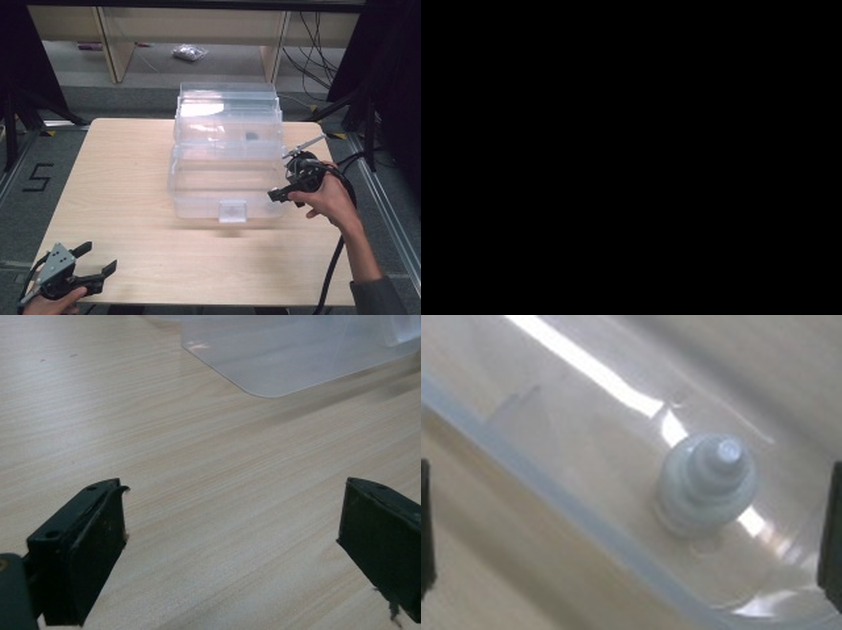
The distance between the lens and the spot at pixel 618,563 is 24.0 cm.
As for the small white knob @ 702,487 and the spot at pixel 718,546, the farther away is the spot at pixel 718,546.
The camera is separated from the spot at pixel 658,566 by 23.9 cm.
The camera sees the spot at pixel 756,376 at a depth of 25.9 cm.
